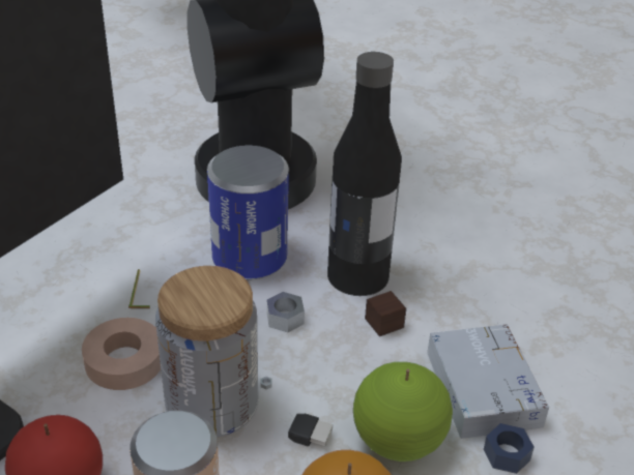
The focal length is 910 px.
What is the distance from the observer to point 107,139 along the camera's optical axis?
771 mm

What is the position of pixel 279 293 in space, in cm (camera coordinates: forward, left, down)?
(82.7, 3.5, 5.1)

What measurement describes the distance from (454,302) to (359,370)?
0.128m

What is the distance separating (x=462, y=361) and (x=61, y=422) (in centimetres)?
32.4

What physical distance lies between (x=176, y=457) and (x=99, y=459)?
0.455 ft

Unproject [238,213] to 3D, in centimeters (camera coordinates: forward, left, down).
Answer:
(81.2, 7.0, -2.1)

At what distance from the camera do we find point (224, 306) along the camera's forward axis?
2.156 ft

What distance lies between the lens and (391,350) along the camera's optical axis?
2.623 ft

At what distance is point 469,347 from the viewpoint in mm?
768

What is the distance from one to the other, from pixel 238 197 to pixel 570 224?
36.7cm

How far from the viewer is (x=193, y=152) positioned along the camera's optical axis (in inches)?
40.72

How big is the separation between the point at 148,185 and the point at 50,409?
31.7 centimetres

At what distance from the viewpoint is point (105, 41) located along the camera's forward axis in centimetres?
72.4

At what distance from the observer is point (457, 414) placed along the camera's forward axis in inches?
28.60

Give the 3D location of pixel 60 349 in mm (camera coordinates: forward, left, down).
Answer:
(787, 224, 98)

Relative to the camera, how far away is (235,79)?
2.785 feet

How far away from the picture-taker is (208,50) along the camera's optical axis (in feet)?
2.762
